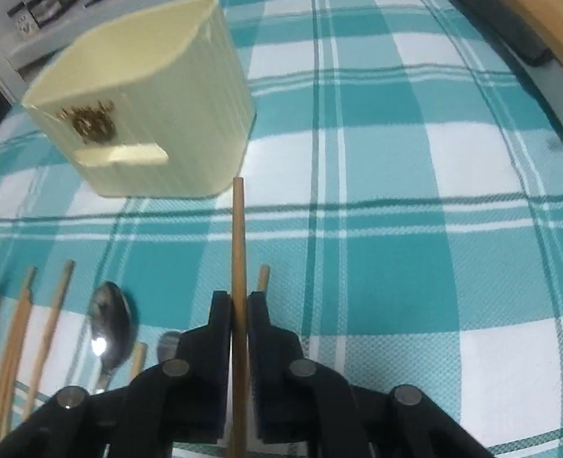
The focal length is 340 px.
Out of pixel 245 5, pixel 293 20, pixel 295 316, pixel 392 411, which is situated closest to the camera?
pixel 392 411

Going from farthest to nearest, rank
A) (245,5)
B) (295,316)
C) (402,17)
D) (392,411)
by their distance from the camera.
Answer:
(245,5) > (402,17) > (295,316) > (392,411)

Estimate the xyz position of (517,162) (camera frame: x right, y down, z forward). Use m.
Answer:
(0.201, -0.051, 0.233)

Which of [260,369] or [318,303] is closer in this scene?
[260,369]

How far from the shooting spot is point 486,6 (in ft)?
0.99

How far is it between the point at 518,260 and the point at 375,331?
0.378 ft

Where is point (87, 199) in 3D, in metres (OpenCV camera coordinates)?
(-0.195, -0.028, 0.302)

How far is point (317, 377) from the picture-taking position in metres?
0.08

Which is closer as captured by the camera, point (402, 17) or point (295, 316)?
point (295, 316)

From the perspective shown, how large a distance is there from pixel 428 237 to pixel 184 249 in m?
0.18

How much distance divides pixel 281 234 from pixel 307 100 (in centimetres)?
14.8

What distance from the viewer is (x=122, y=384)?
19.9 centimetres

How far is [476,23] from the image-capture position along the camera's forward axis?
35.7cm

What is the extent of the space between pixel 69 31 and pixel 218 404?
82.9 centimetres

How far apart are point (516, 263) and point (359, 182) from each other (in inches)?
5.28

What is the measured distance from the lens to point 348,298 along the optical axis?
209 mm

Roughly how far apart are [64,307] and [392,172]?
0.29 metres

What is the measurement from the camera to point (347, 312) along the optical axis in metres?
0.20

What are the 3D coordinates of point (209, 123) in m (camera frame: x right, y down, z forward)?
(-0.050, -0.074, 0.227)

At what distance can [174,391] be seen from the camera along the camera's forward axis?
7.1 centimetres

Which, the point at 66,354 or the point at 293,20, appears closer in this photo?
the point at 66,354

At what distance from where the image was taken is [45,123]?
0.694 feet

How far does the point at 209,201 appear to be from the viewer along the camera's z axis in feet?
0.89
